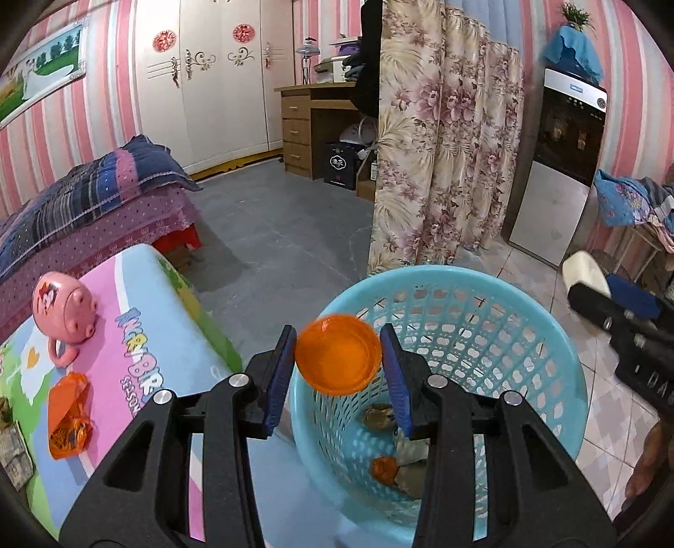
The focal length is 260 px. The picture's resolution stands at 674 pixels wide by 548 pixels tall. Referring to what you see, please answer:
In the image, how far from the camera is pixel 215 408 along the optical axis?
6.1 centimetres

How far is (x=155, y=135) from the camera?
5.128 feet

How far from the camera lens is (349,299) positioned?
0.225m

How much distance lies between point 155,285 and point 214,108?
7.561 ft

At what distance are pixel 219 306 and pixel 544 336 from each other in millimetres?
956

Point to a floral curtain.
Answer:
[442,139]

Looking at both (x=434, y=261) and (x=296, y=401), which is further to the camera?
(x=434, y=261)

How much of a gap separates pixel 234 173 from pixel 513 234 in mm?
2260

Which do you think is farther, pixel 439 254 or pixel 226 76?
pixel 226 76

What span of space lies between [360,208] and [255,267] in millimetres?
739

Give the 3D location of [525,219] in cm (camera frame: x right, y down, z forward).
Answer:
(99.7, -25.6, 110.0)

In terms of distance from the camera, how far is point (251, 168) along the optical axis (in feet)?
7.338

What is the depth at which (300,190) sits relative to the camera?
1.747m

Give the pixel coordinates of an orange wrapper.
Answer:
[68,422]

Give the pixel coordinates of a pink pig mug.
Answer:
[63, 312]

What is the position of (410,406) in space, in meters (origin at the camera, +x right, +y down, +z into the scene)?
(0.022, 0.042, 0.069)

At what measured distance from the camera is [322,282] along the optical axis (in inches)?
39.73

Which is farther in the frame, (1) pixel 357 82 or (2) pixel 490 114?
(1) pixel 357 82

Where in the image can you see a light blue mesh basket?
[527,321]

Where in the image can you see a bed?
[84,202]

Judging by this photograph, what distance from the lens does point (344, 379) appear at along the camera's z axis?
107mm

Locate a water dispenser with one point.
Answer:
(560, 169)

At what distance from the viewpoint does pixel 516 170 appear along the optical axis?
1.077m
